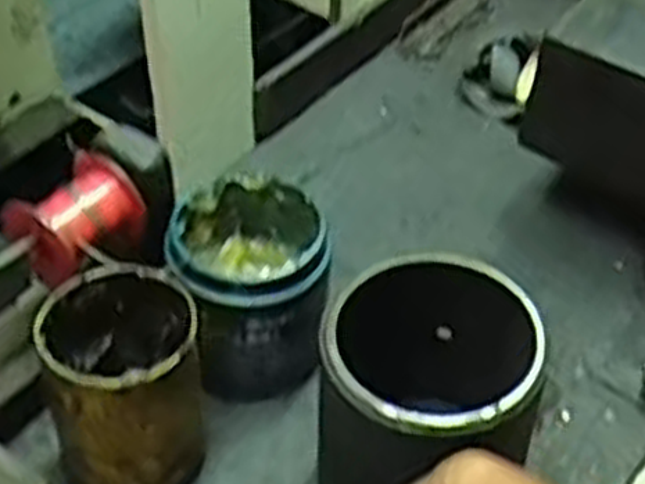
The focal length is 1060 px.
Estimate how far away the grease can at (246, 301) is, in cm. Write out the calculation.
Edge pixels: (246, 173), (246, 402)
Actual span ≈ 13.4 cm
Span in pixels = 402 − 173 = 229 px
Distance = focal length × actual span ÷ span in pixels = 1060 × 13.4 ÷ 229 = 62.0 cm
